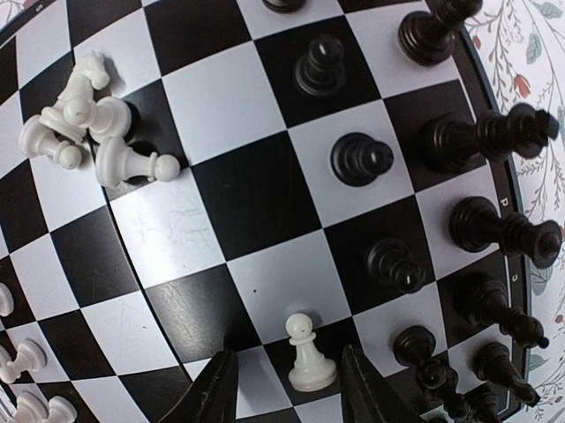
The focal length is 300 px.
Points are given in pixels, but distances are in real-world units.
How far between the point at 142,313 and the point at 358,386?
0.075m

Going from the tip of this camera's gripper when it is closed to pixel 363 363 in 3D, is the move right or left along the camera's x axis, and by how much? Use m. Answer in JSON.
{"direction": "right", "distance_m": 0.022}

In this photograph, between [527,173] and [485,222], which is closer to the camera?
[485,222]

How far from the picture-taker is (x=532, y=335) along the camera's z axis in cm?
6.2

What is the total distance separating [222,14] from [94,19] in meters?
0.052

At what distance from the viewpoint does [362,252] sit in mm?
91

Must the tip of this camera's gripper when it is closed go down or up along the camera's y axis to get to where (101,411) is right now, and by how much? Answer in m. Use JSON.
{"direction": "down", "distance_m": 0.042}

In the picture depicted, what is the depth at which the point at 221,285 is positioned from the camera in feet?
0.300

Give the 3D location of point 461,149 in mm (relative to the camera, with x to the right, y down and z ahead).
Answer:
(50, -17, 74)

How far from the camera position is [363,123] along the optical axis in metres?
0.086

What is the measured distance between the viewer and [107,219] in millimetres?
90

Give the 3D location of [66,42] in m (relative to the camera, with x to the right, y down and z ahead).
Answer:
(-0.084, -0.065, 0.083)

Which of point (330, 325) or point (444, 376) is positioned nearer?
point (444, 376)

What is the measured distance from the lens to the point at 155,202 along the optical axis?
0.291 feet

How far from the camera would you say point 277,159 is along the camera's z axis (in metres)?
0.088

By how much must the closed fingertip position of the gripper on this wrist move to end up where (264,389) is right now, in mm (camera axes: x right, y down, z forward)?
(-8, 14, 3)

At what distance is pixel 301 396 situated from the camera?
0.097 metres

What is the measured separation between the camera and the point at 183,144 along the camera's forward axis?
8.7 cm

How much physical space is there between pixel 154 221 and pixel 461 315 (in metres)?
0.113

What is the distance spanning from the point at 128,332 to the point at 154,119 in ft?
0.249

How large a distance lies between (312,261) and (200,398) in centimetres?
5.2

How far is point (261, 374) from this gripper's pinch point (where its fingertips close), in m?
0.011

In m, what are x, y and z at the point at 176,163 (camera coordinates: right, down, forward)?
(-0.031, -0.013, 0.083)
